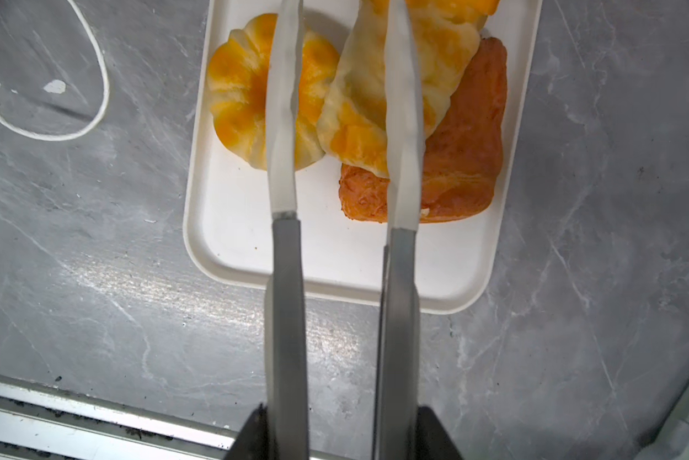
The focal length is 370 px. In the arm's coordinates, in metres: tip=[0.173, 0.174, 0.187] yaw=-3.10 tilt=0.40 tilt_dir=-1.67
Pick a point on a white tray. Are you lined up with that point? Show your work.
White tray: at (336, 262)
Going straight down, the gripper lands at: (321, 268)
Error right in the image ≈ 0.011 m
Error up in the image ≈ 0.005 m
Image right, in the arm's axes = (cos(yaw), sin(yaw)) = (cos(-3.10), sin(-3.10)) = (-0.999, -0.042)
Image up, in the arm's axes = (-sin(yaw), cos(yaw)) = (0.042, -0.999)
Move = error right × image right + error up × image up = 0.011 × (-0.999, -0.042) + 0.005 × (0.042, -0.999) = (-0.011, -0.005) m
New position = tip + move = (0.173, 0.174) + (-0.011, -0.005) = (0.162, 0.169) m
Distance to move = √((-0.011)² + (-0.005)²) = 0.012 m
Lined up (within 0.02 m)? 0.012 < 0.02, so yes
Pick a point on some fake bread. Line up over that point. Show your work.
Fake bread: at (446, 54)
Going straight down, the gripper lands at: (321, 268)
Error right in the image ≈ 0.063 m
Error up in the image ≈ 0.120 m
Image right, in the arm's axes = (cos(yaw), sin(yaw)) = (cos(-3.10), sin(-3.10)) = (-0.999, -0.042)
Image up, in the arm's axes = (-sin(yaw), cos(yaw)) = (0.042, -0.999)
Move = error right × image right + error up × image up = 0.063 × (-0.999, -0.042) + 0.120 × (0.042, -0.999) = (-0.058, -0.123) m
New position = tip + move = (0.173, 0.174) + (-0.058, -0.123) = (0.115, 0.051) m
Distance to move = √((-0.058)² + (-0.123)²) = 0.136 m
Lined up before moving (within 0.02 m)? 0.136 ≥ 0.02, so no
